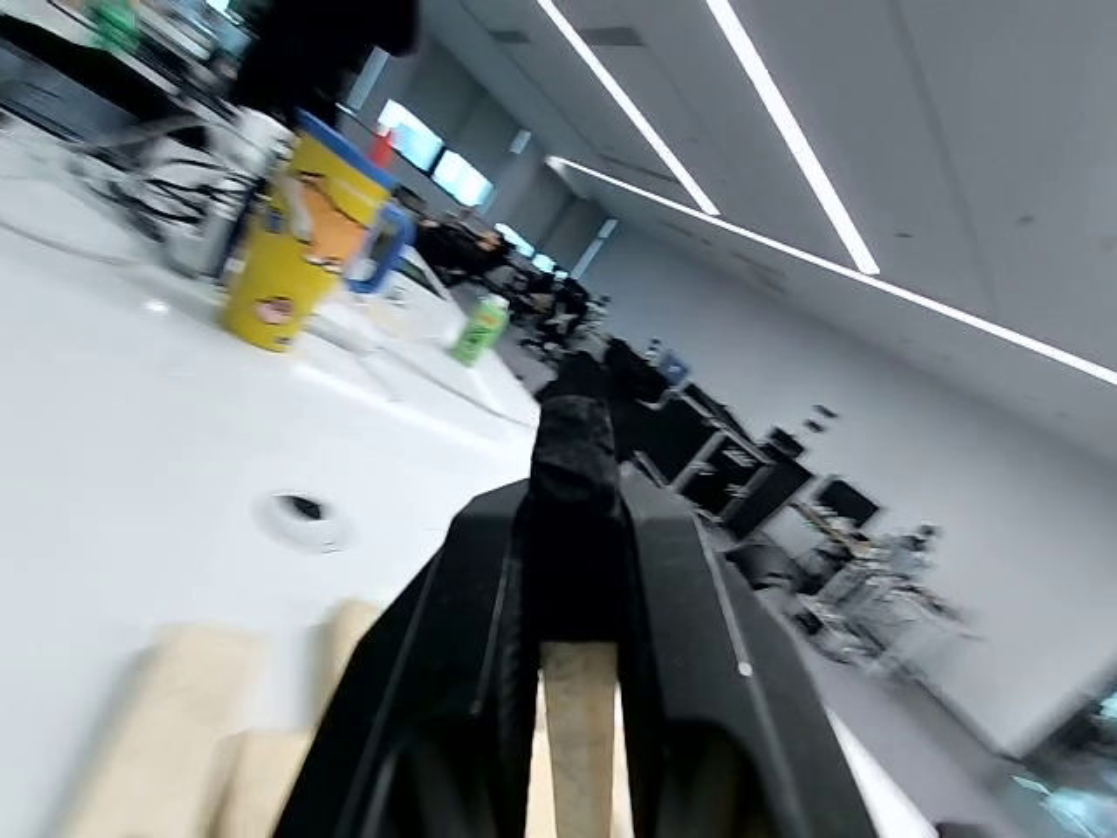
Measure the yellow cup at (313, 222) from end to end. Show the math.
Actual size ≈ 20.7 cm
Opposite edges: (256, 345), (350, 144)
Size in the image = √((350 - 256)² + (345 - 144)²) = 222 px
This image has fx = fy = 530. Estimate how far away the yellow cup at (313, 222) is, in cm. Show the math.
Depth = focal length · actual size / size in the image = 530 · 20.7 / 222 = 49.4 cm
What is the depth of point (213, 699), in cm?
20.2
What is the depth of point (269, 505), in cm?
34.1
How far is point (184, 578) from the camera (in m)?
0.260
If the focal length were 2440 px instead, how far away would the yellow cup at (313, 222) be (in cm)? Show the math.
Depth = focal length · actual size / size in the image = 2440 · 20.7 / 222 = 227.5 cm
